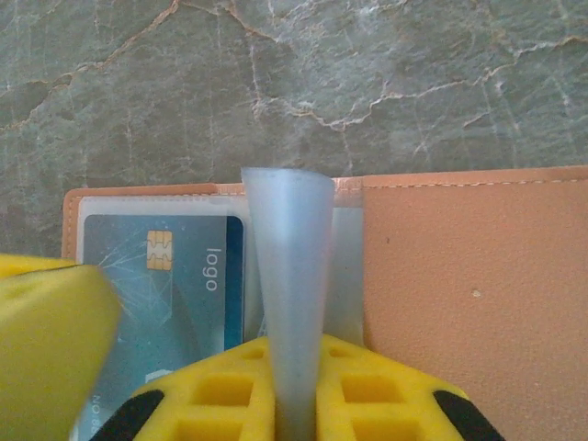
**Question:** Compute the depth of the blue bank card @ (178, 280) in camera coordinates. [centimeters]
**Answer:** 9.8 centimetres

